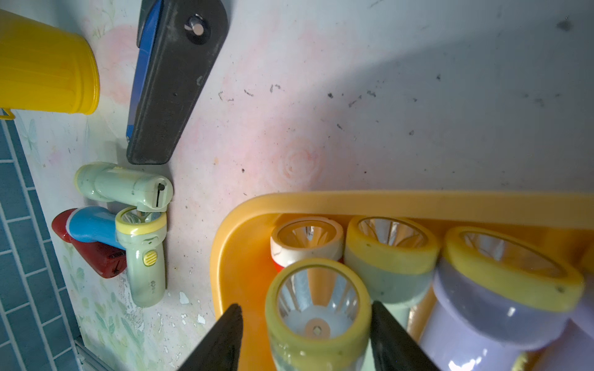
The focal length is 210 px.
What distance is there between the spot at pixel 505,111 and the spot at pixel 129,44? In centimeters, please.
33.8 cm
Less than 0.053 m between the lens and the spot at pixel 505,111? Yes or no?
No
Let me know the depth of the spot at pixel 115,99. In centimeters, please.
26.4 cm
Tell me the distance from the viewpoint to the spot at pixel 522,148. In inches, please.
4.1 in
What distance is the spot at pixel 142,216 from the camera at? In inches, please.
9.0 in
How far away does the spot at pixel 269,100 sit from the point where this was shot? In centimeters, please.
16.4 cm
